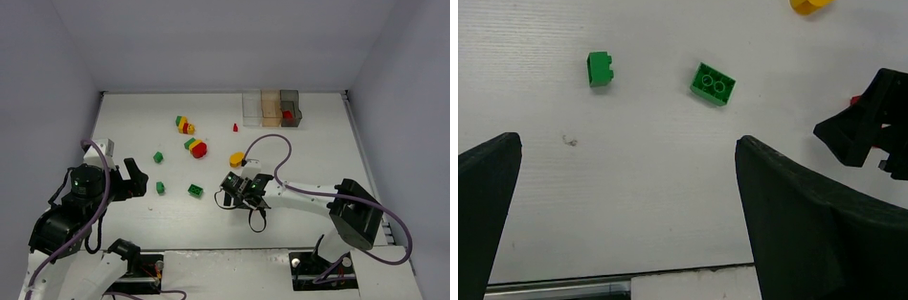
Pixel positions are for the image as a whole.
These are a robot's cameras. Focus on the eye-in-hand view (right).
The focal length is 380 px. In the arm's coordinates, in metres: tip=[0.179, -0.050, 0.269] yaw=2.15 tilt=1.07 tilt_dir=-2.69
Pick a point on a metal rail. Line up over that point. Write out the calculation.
Metal rail: at (558, 289)
Spot straight below the gripper: (578, 156)
Error right in the image: about -0.016 m
Error up in the image: about -0.133 m
Image right, in the arm's axes = (cos(yaw), sin(yaw)) = (cos(2.15), sin(2.15)) = (-0.547, 0.837)
Image up, in the arm's axes = (-sin(yaw), cos(yaw)) = (-0.837, -0.547)
Move = error right * image right + error up * image up = -0.016 * (-0.547, 0.837) + (-0.133) * (-0.837, -0.547) = (0.120, 0.059) m
Target = tip + move = (0.179, -0.050) + (0.120, 0.059) = (0.299, 0.009) m
Distance to move = sqrt(0.120^2 + 0.059^2) = 0.134 m
Lined up to begin with (within 0.02 m)? 0.134 >= 0.02, so no
